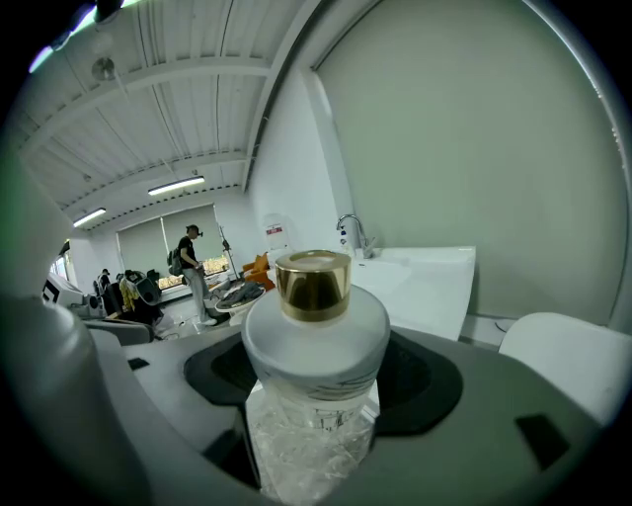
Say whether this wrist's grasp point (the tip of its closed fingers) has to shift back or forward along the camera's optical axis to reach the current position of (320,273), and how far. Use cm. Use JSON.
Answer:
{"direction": "back", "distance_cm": 5.5}

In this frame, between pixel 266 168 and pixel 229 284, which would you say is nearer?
pixel 266 168

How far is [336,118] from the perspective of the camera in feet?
3.165

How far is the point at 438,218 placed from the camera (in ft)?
1.993

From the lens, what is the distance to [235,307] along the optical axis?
133.8 centimetres

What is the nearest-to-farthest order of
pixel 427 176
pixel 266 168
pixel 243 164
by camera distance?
pixel 427 176, pixel 266 168, pixel 243 164

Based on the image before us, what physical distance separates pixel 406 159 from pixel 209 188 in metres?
4.889

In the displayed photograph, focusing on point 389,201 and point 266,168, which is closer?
point 389,201

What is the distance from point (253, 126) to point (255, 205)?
2016 mm

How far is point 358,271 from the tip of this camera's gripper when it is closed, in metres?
0.762

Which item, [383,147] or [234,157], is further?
[234,157]

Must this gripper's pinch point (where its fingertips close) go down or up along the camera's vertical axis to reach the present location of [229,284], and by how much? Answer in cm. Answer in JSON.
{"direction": "down", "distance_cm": 78.7}

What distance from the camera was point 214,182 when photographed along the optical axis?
3.436 meters

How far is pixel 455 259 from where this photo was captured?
0.477 metres

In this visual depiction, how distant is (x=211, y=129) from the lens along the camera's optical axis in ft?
5.449

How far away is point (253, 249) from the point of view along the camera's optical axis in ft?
14.598

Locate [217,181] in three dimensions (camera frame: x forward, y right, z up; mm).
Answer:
(3443, -2727, 1963)

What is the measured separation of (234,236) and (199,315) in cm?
264.9

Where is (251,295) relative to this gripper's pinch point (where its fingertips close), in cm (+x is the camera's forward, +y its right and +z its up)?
(139.8, -70.1, -41.5)

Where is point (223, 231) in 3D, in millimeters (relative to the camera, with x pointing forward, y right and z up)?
(4036, -2794, 627)

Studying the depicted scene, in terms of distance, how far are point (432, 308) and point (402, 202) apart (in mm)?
671

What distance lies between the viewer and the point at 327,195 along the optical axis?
1.064 metres

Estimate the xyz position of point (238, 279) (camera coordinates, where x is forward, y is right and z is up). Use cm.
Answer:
(389.6, -220.9, -74.8)

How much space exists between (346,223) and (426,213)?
536 millimetres

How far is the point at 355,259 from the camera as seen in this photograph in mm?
872

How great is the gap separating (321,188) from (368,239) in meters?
0.532

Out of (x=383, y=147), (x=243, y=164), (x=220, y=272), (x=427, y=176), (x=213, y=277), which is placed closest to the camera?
(x=427, y=176)
